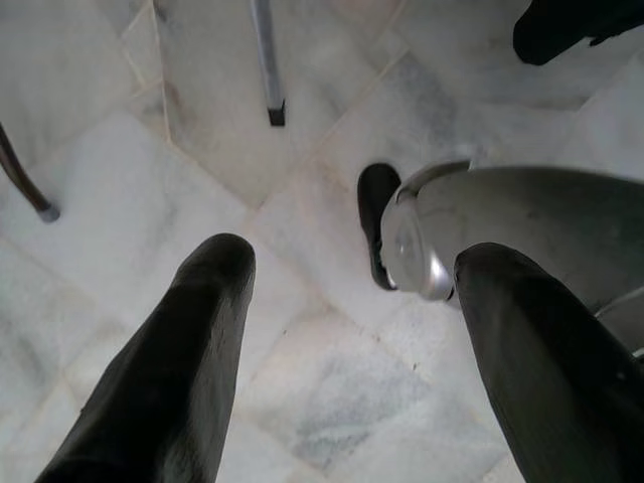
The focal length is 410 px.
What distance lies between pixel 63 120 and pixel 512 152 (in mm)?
668

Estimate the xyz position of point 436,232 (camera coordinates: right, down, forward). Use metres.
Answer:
(0.062, -0.005, 0.233)

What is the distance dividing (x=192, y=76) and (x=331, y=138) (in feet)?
0.723

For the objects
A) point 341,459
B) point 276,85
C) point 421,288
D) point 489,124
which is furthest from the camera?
point 341,459

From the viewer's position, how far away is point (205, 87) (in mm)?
594

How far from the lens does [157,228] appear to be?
628 millimetres

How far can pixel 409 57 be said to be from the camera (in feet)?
1.919

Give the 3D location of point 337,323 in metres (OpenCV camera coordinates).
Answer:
(0.016, 0.128, 0.641)

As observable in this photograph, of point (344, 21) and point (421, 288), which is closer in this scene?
point (421, 288)

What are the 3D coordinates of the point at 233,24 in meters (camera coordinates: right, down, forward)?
(-0.133, -0.309, 0.580)

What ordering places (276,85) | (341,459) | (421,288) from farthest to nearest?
(341,459), (276,85), (421,288)

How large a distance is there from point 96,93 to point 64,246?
0.782ft

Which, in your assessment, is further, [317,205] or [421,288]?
[317,205]

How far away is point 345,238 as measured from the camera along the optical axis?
623 mm

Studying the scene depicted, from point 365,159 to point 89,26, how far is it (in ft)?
1.448

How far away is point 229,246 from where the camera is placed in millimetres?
94

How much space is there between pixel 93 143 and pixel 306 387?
49.9 centimetres

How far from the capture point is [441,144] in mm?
603

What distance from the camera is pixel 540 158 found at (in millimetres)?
607

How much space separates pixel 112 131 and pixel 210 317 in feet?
2.108

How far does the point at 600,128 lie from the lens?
60.0 centimetres

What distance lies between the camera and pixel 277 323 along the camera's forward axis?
0.643m
